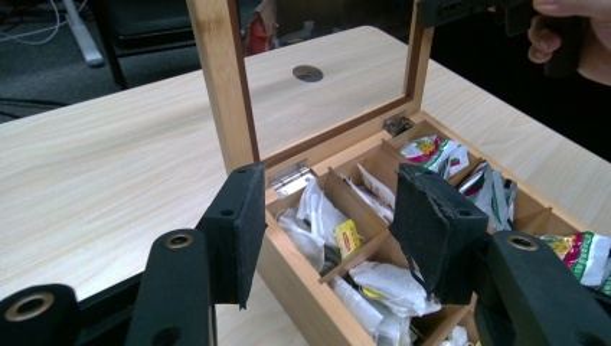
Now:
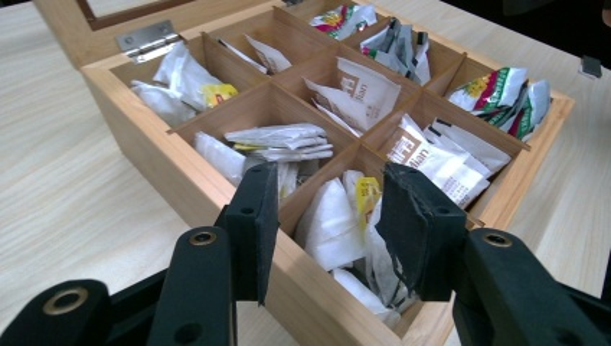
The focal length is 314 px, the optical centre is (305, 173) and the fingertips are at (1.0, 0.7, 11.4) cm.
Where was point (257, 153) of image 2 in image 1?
[384, 304]
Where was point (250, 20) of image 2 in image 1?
[364, 154]
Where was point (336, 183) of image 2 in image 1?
out of view
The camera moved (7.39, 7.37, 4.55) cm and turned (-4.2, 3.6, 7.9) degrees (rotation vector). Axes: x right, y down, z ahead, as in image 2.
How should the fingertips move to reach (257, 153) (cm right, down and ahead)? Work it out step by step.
Same point in image 1: (384, 304)
Lens distortion: small
With the camera's turn undone = (384, 304) rotated by (4.2, -3.6, -7.9) degrees = (377, 266)
Shift in x = 377 - 257 = 120 px
Pixels from centre = 377 - 305 = 72 px
Depth = (focal length * move right - pixels from centre * move ahead) / shift = (314 * 7.39 - 72 * 4.55) / 120 = (2320.46 - 327.6) / 120 = 1992.86 / 120 = 16.6 cm
Right of the camera = (x - centre x) * depth / focal length = (257 - 305) * 16.6 / 314 = -2.5 cm
Down from the camera = (y - centre y) * depth / focal length = (153 - 173) * 16.6 / 314 = -1.1 cm
Offset = (right, down, depth) - fingertips = (-2.5, -1.1, 16.6) - (1.0, 0.7, 11.4) = (-3.5, -1.8, 5.2) cm
Between the fingers? no
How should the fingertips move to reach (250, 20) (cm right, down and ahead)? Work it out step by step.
Same point in image 1: (364, 154)
Lens distortion: small
With the camera's turn undone = (364, 154) rotated by (4.2, -3.6, -7.9) degrees = (339, 125)
Shift in y = 125 - 20 = 105 px
Pixels from centre = 125 - 173 = -48 px
Depth = (focal length * move down - pixels from centre * move ahead) / shift = (314 * 7.37 - (-48) * 4.55) / 105 = (2314.18 - (-218.4)) / 105 = 2532.58 / 105 = 24.1 cm
Right of the camera = (x - centre x) * depth / focal length = (250 - 305) * 24.1 / 314 = -4.2 cm
Down from the camera = (y - centre y) * depth / focal length = (20 - 173) * 24.1 / 314 = -11.7 cm
Offset = (right, down, depth) - fingertips = (-4.2, -11.7, 24.1) - (1.0, 0.7, 11.4) = (-5.2, -12.4, 12.7) cm
Between the fingers? no
